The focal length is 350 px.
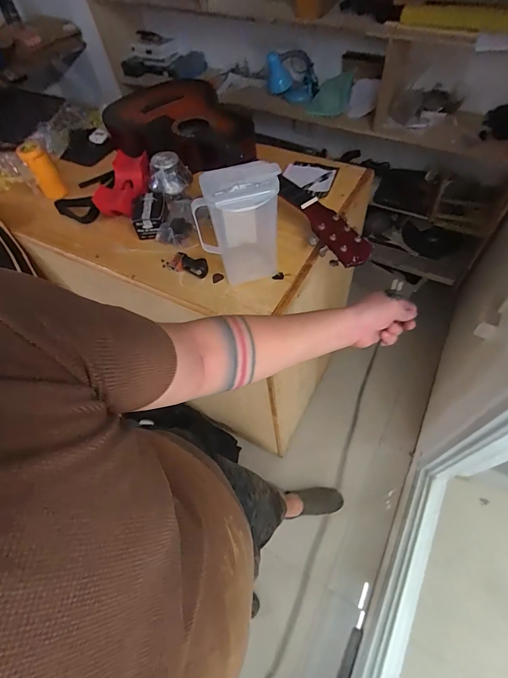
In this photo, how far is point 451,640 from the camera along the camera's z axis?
46.60 inches

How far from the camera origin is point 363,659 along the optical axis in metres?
1.060

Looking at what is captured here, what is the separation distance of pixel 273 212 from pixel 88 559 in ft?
2.091

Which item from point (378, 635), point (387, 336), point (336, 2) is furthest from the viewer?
point (336, 2)

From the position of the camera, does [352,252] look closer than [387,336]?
No

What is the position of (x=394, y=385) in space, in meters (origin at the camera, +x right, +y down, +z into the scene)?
(0.636, 0.210, 1.518)

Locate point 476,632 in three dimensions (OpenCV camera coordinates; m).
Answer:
(0.783, 1.030, 1.153)

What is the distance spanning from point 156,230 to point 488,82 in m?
1.520

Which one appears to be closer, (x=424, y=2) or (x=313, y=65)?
(x=424, y=2)

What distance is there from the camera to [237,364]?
0.459 metres

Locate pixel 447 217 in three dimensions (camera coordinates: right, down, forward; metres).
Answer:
(0.936, -0.584, 1.625)

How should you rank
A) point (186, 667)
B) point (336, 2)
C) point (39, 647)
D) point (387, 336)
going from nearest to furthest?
1. point (39, 647)
2. point (186, 667)
3. point (387, 336)
4. point (336, 2)

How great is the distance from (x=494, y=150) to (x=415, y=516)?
149.6 cm

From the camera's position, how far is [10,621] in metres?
0.169

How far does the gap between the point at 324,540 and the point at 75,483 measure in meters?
1.421

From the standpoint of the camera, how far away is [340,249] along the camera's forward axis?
719mm

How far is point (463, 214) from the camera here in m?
1.585

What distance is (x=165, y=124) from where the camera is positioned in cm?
107.1

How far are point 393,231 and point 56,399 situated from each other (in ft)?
6.325

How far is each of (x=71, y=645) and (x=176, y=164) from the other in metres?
0.882

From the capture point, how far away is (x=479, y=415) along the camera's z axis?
0.897 m

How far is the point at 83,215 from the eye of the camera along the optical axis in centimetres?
94.1
